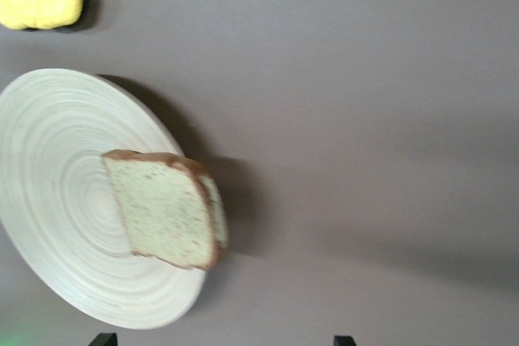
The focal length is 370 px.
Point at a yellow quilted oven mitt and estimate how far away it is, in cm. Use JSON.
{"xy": [20, 5], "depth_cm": 34.4}
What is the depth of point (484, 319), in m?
0.312
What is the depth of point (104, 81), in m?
0.321
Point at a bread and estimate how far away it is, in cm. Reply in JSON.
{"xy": [167, 194], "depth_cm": 32.4}
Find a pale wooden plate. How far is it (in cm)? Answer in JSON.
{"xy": [54, 121], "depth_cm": 38.4}
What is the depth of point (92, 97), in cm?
34.5
